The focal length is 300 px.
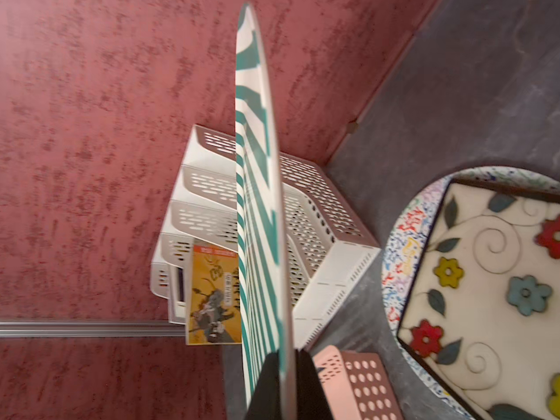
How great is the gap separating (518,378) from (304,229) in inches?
14.61

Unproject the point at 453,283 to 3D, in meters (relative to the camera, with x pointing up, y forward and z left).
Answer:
(-0.078, 0.343, -0.201)

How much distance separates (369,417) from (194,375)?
0.724 meters

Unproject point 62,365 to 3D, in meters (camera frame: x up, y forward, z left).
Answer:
(-0.376, 0.799, 0.566)

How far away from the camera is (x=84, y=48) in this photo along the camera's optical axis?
41.2cm

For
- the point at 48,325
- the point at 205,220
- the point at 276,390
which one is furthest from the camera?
the point at 48,325

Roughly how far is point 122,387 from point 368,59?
3.150 feet

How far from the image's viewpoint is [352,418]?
1.312 feet

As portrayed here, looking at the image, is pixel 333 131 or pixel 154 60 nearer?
pixel 154 60

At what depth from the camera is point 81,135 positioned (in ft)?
1.627

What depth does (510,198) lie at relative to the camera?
0.982ft

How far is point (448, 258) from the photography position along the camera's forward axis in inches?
13.87

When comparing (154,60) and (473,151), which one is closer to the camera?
(473,151)

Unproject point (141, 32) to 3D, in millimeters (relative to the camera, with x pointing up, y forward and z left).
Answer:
(234, 416, 194)

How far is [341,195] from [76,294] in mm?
715

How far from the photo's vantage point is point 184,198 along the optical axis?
1.983 feet

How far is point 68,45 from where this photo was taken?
0.406 meters

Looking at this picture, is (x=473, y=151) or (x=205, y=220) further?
(x=205, y=220)

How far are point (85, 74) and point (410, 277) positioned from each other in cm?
53.7

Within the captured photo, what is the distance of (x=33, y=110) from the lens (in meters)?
0.452

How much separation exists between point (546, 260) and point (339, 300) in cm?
30.0

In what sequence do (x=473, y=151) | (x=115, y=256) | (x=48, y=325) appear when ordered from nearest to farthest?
(x=473, y=151), (x=115, y=256), (x=48, y=325)

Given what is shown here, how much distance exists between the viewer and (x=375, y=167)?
1.660ft
